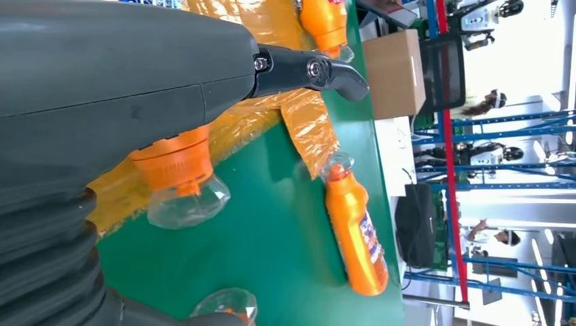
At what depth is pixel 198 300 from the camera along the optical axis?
0.303 m
